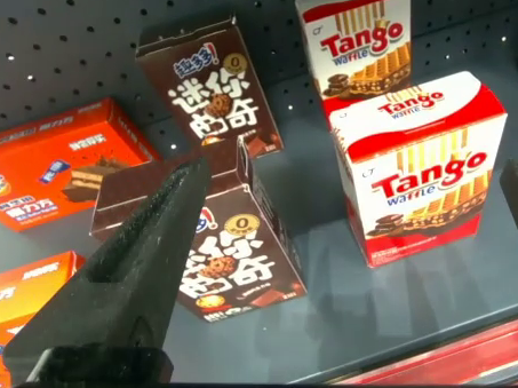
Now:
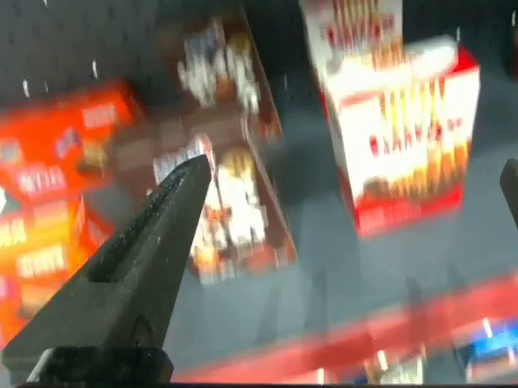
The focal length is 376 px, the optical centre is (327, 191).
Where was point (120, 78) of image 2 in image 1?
[106, 100]
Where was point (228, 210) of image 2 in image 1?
[230, 256]
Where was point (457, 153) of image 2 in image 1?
[477, 183]
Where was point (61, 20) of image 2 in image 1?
[35, 39]
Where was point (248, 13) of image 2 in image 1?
[241, 21]
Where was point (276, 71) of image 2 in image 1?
[273, 79]
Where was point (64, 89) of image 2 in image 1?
[46, 111]
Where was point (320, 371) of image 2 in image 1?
out of view
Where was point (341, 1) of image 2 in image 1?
[343, 9]
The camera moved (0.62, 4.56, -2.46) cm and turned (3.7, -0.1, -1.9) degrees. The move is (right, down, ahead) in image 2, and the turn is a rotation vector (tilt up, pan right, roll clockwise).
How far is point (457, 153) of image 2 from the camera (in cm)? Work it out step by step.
Match in image 1: (477, 183)
Lens distortion: small
With the camera's turn undone = (477, 183) rotated by (-3.7, 0.1, 1.9) degrees = (478, 212)
Shift in y = 212 - 153 = 59 px
Pixels from centre = 212 - 191 = 21 px
Depth = (focal length × move down - pixels from centre × move ahead) / shift = (376 × 4.56 - 21 × (-2.46)) / 59 = (1714.56 - (-51.66)) / 59 = 1766.22 / 59 = 29.9 cm
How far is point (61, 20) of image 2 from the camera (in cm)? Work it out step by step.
Match in image 1: (35, 39)
Lens distortion: small
With the camera's turn undone = (35, 39) rotated by (-3.7, 0.1, 1.9) degrees = (48, 58)
Shift in y = 58 - 20 = 38 px
Pixels from centre = 58 - 191 = -133 px
Depth = (focal length × move down - pixels from centre × move ahead) / shift = (376 × 4.56 - (-133) × (-2.46)) / 38 = (1714.56 - 327.18) / 38 = 1387.38 / 38 = 36.5 cm
